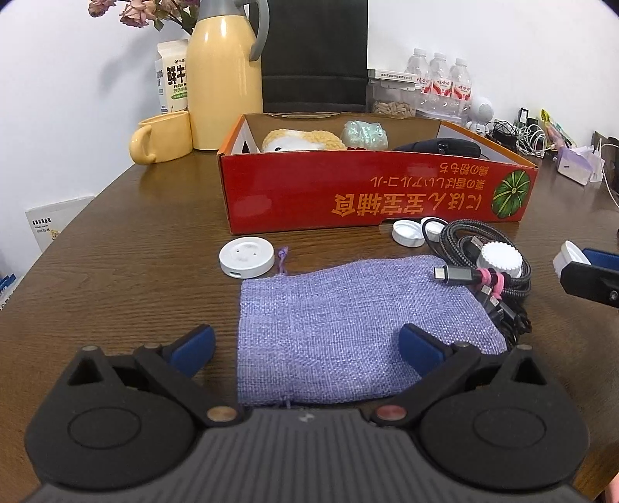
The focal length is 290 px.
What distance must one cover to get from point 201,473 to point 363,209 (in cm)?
22.7

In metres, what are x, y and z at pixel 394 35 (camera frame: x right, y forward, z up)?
(0.219, 0.550, 0.570)

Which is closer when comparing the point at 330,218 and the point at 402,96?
the point at 330,218

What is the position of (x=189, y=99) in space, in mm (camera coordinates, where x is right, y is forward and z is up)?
(-209, 426, 283)

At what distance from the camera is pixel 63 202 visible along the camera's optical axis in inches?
28.73

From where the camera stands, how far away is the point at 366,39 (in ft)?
1.546

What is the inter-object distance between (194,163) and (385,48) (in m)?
0.561

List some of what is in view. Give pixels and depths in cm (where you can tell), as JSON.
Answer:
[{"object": "yellow jug", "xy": [224, 77], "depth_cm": 39.7}, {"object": "black pouch", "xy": [441, 147], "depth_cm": 28.7}, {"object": "coiled braided cable", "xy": [525, 270]}, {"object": "red cardboard box", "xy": [348, 193], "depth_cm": 22.9}, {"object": "purple cloth bag", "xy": [341, 329], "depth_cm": 15.3}, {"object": "white round charger puck", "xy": [246, 257], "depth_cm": 20.5}]

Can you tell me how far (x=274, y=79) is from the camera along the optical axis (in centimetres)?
52.9

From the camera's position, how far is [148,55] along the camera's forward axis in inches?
20.87

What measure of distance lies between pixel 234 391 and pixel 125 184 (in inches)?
15.18

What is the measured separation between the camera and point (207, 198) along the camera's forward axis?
30.9 cm

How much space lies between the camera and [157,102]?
0.612 m

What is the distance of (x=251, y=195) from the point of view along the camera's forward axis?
0.724 feet

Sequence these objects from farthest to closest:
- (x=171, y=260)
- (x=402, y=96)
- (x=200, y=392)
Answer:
(x=402, y=96) > (x=171, y=260) > (x=200, y=392)

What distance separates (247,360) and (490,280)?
6.16 inches

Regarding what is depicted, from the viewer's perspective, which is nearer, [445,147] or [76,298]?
[76,298]

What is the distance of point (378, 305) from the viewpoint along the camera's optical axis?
0.162 metres
